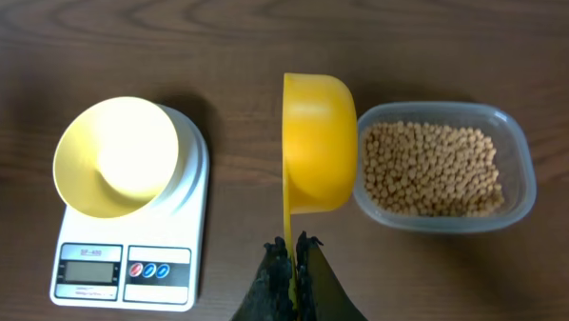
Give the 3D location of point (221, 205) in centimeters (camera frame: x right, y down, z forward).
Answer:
(-7.2, 5.1, 35.2)

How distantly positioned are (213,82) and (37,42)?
269 mm

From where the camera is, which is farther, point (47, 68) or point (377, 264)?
point (47, 68)

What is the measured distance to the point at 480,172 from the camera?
307 mm

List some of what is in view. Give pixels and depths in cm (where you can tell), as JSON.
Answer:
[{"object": "yellow scoop", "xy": [318, 155], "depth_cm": 10.4}, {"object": "clear tub", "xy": [525, 179]}, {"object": "beans", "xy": [430, 168], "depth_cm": 29.8}]

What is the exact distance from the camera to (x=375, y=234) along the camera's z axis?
1.098 ft

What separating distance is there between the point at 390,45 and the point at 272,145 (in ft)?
0.681

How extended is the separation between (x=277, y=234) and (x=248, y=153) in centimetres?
10.0

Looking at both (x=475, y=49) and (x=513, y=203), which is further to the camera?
(x=475, y=49)

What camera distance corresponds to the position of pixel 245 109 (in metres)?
0.387

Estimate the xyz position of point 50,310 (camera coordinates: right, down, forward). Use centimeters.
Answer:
(-24.9, 16.0, 32.6)

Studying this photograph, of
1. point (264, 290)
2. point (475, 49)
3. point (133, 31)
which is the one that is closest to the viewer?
point (264, 290)

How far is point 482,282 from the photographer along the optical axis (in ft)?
1.037

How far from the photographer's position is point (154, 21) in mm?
435

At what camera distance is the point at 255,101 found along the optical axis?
0.390m

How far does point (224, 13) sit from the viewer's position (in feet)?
1.423

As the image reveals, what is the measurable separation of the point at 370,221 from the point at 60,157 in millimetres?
318

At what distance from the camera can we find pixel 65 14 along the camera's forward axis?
1.465ft
